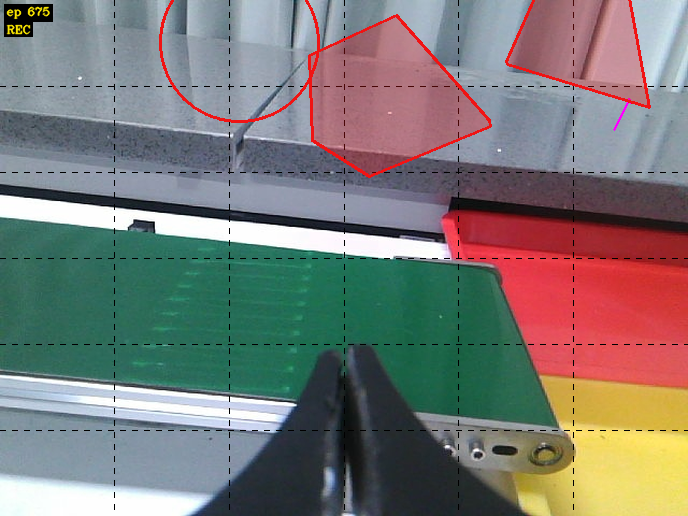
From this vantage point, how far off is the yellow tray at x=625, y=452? 12.5 inches
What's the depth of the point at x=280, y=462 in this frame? 2.9 inches
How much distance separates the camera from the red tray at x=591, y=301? 18.6 inches
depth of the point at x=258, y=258 13.9 inches
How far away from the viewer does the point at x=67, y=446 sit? 10.8 inches
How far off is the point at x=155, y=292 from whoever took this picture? 12.2 inches
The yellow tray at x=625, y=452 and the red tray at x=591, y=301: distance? 7.1 inches
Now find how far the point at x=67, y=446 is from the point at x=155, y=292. 3.5 inches
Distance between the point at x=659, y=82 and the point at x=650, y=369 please 30.6 inches
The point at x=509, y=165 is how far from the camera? 19.8 inches
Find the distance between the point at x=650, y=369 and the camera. 15.8 inches
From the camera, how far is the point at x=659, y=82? 38.4 inches
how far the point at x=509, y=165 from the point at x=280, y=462 18.5 inches
